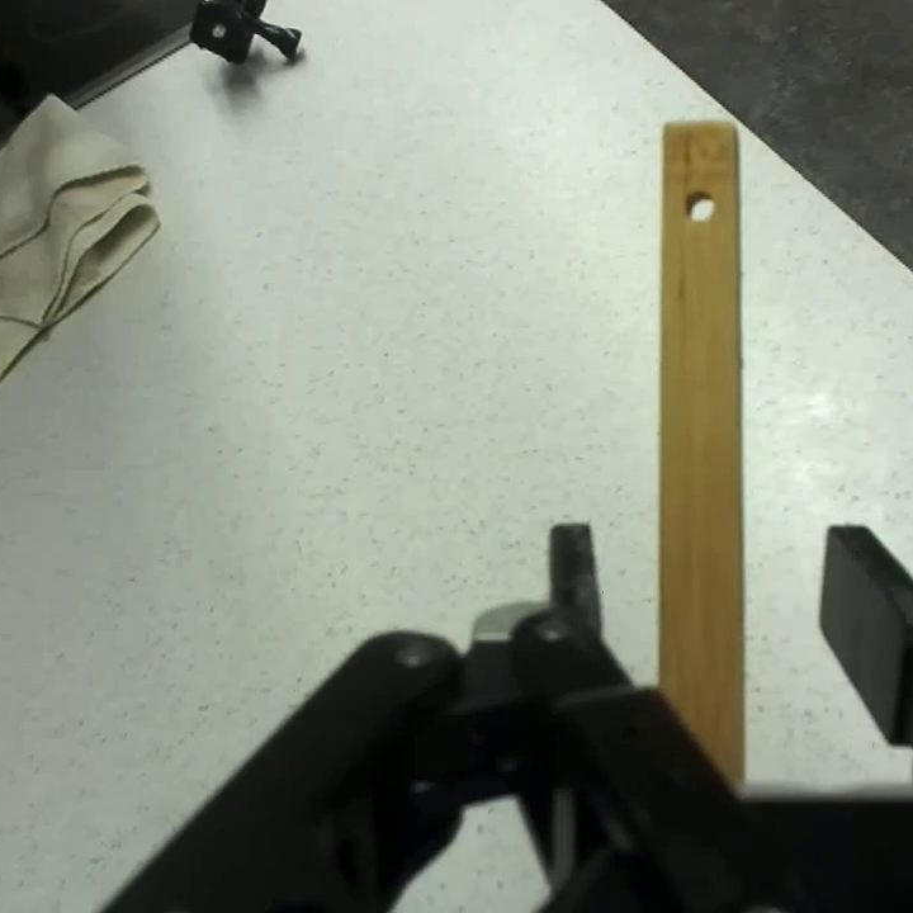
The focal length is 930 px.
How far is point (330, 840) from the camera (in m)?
0.089
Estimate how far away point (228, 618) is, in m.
0.360
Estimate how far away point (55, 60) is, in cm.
67.2
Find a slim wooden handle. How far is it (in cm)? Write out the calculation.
Position in the image: (700, 410)
Edges: (661, 454), (741, 454)
Span in pixels = 741 - 661 = 80 px
Real span ≈ 1.3 cm
Distance = focal length · real span / span in pixels = 930 · 1.3 / 80 = 15.1 cm
